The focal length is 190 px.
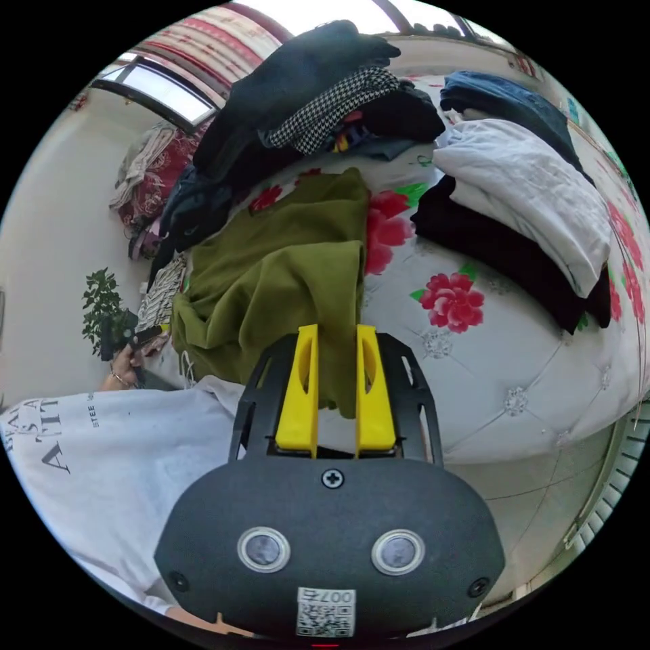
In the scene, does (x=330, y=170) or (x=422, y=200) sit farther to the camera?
(x=330, y=170)

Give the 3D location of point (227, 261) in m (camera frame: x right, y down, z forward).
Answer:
(-0.279, -0.201, 0.480)

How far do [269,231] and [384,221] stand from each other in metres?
0.26

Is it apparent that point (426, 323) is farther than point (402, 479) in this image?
Yes

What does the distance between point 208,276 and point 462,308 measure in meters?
0.65

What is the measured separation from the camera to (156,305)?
2.061 feet

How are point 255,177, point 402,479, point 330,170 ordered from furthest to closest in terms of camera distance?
1. point 255,177
2. point 330,170
3. point 402,479

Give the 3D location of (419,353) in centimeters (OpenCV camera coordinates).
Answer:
(12.3, 2.8, 23.5)

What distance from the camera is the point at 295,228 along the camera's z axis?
33.8 centimetres

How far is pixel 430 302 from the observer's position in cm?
24.3

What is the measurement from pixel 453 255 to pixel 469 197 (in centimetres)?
9.2

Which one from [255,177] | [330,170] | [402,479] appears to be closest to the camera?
[402,479]

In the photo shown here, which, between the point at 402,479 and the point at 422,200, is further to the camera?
the point at 422,200

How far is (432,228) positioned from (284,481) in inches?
12.61

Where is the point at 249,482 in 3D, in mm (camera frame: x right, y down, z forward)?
(-23, 44, 43)

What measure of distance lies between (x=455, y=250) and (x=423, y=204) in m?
0.09

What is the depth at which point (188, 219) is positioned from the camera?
60.9cm

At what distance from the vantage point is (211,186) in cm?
53.5

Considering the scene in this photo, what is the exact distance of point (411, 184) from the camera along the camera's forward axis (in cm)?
29.5

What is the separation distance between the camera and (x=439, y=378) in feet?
0.71

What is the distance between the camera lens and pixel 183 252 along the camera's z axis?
78.0cm

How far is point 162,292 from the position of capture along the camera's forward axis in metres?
0.65

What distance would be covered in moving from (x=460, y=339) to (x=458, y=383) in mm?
57
